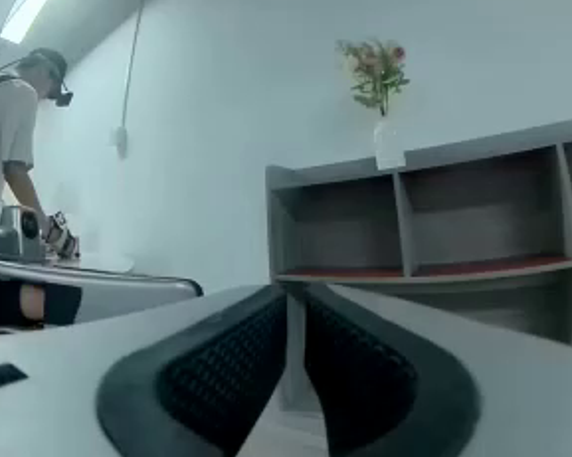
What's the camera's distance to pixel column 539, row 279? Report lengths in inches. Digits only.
21.2
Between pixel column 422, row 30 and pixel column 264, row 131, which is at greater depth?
pixel column 264, row 131
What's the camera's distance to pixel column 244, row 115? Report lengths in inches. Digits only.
37.1
